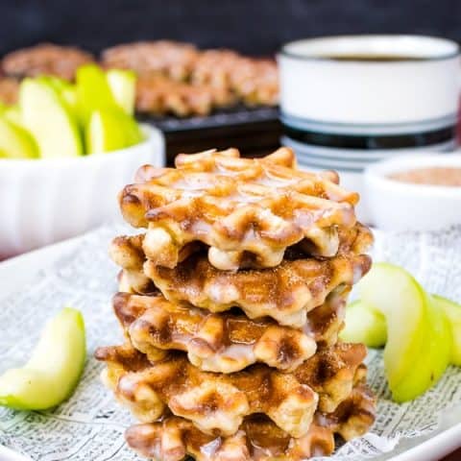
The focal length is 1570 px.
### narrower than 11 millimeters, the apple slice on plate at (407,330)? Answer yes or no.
No.

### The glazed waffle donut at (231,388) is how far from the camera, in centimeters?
It's roughly 52.4 centimeters from the lens.

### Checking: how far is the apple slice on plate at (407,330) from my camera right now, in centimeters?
I'd estimate 60.5 centimeters.

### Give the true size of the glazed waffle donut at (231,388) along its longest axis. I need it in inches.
Roughly 3.4 inches at its longest.

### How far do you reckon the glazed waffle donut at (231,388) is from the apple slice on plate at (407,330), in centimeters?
approx 10.7 centimeters

